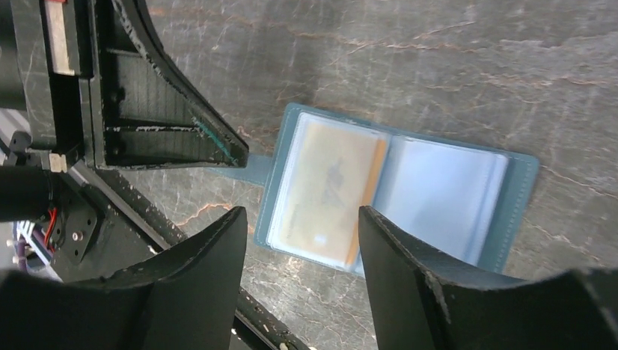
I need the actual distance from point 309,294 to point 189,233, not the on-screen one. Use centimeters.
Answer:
12.6 cm.
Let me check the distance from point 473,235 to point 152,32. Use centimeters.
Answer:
21.1 cm.
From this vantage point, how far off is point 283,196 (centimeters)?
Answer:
22.2 cm.
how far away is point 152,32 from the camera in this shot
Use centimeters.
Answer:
17.2 cm.
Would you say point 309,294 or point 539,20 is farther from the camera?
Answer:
Point 309,294.
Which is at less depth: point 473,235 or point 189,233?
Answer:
Point 473,235.
